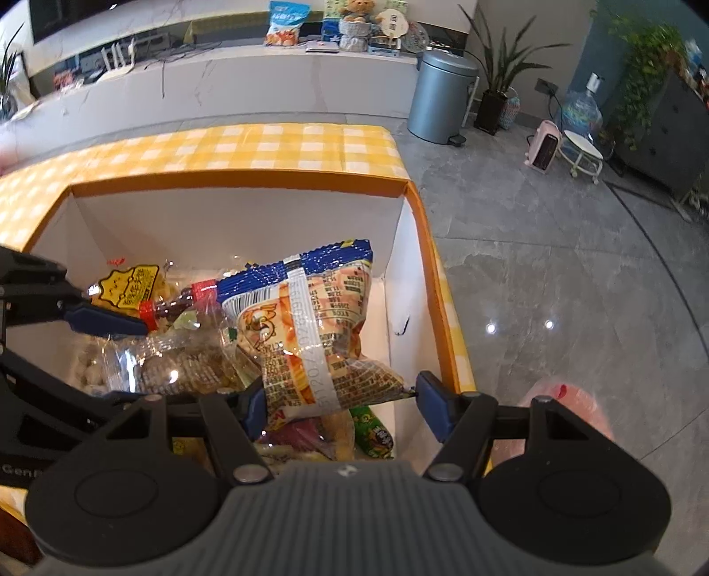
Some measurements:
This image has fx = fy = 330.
Between the bag located at x=309, y=327 and the green packet located at x=372, y=430, the one lying at greater depth is the green packet.
The straight-line distance between the green packet located at x=372, y=430 and the box located at x=238, y=182 is 19.3 cm.
Taking depth into account, point x=450, y=76 and the bag located at x=309, y=327 are 137.3 cm apart.
The camera sees point x=571, y=178 at a depth of 139.6 cm.
Comparing the grey bin located at x=443, y=93 with the box located at x=238, y=182, the nearer to the camera is the box.
In the depth comparison of point x=463, y=170 and point x=421, y=317, the closer one is point x=421, y=317.
The vector from point x=571, y=178 to point x=421, y=317 has a length of 178.4 cm.
In the real scene, the grey bin located at x=443, y=93 and point x=334, y=401 are separated by 140.9 cm, point to point.
